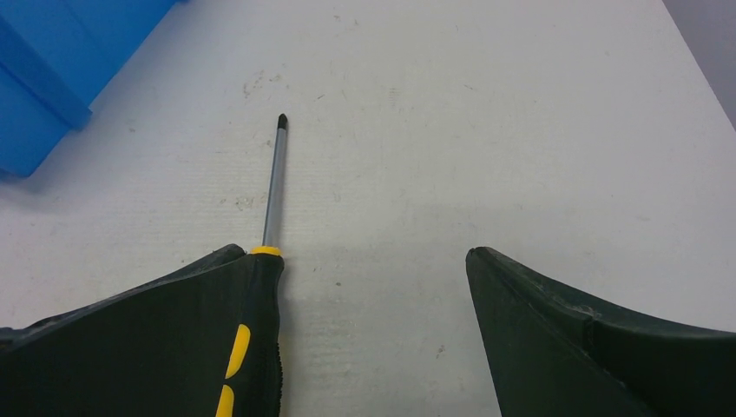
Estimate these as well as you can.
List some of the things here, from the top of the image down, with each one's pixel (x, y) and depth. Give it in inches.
- blue plastic bin: [56, 56], 8.8 in
- black and yellow screwdriver: [253, 382], 6.3 in

